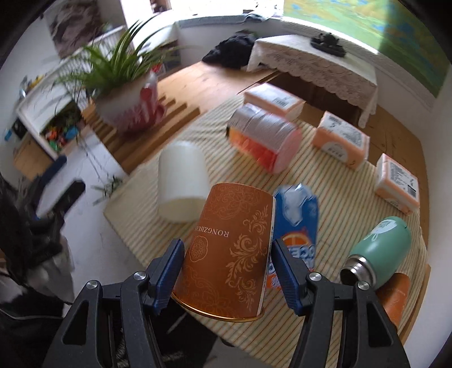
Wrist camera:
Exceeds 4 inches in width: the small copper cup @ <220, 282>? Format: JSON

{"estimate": false}

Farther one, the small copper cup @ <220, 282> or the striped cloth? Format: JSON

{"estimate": "striped cloth"}

